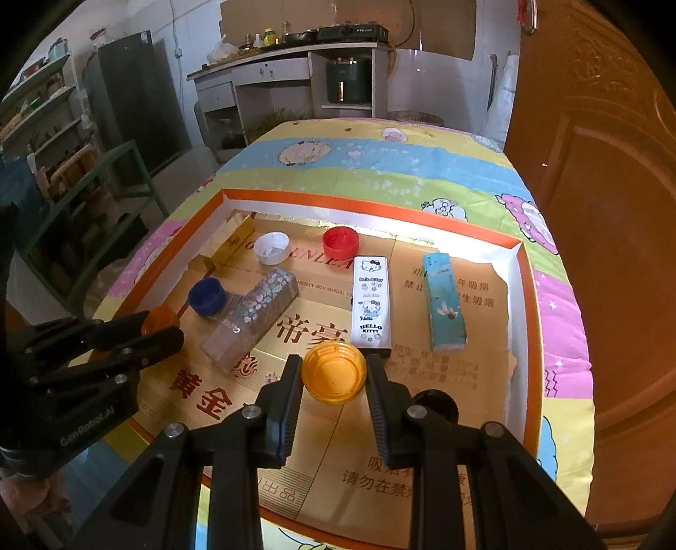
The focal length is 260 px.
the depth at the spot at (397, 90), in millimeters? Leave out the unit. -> 1261
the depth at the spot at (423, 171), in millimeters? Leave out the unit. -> 302
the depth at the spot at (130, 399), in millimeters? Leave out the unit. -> 81
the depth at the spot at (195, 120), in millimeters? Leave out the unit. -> 1834
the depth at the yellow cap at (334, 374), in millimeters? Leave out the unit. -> 111
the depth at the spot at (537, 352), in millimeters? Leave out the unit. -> 123
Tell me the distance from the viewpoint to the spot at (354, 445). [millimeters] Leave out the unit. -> 125
